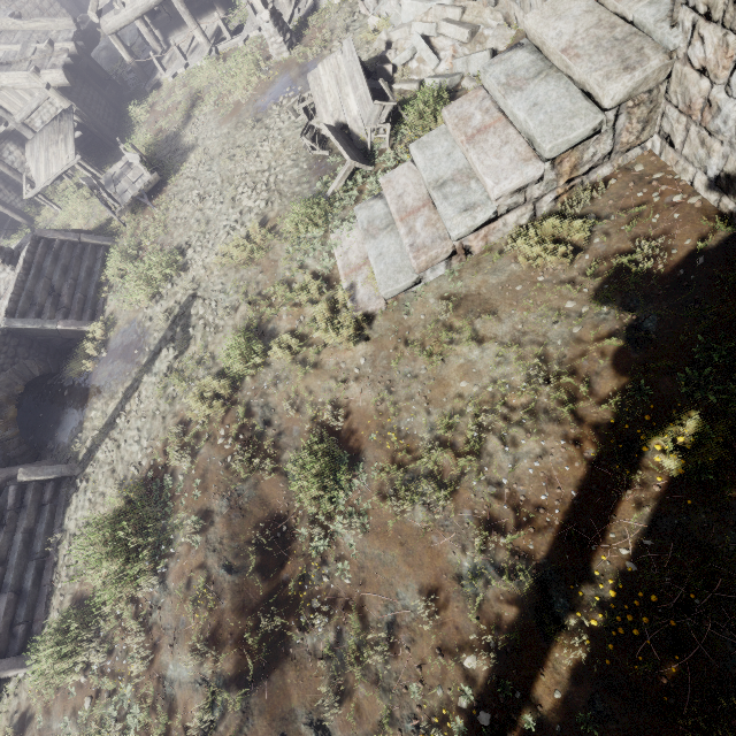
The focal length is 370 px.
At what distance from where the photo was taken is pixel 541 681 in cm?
405

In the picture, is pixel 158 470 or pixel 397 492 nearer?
pixel 397 492

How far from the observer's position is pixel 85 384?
33.0ft

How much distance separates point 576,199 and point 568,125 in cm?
112

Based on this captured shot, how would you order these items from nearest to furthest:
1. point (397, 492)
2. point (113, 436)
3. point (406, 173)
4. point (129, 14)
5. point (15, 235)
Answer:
1. point (397, 492)
2. point (406, 173)
3. point (113, 436)
4. point (129, 14)
5. point (15, 235)

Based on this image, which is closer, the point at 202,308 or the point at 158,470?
the point at 158,470

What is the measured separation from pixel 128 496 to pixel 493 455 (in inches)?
289

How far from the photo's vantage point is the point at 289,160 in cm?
994

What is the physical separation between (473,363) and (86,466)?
29.7ft

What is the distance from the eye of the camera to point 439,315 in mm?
6230

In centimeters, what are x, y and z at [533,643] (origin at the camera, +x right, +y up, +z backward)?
(189, -315, -421)

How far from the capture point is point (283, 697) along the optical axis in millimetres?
5211

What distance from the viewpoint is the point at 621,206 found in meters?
5.18

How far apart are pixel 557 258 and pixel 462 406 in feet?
8.36

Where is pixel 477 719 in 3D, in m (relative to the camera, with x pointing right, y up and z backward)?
(1.25, -4.01, -4.20)

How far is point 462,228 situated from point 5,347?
475 inches

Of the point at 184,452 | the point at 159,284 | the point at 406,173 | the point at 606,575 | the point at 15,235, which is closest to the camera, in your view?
the point at 606,575

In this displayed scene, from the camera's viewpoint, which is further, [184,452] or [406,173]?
[184,452]

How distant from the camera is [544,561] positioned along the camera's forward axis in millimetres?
4438

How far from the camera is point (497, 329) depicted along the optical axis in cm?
559

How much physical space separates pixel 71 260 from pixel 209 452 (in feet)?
31.5

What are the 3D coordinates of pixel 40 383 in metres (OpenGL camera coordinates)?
(-9.90, -0.47, -11.13)

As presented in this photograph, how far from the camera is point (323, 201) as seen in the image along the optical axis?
8172 mm
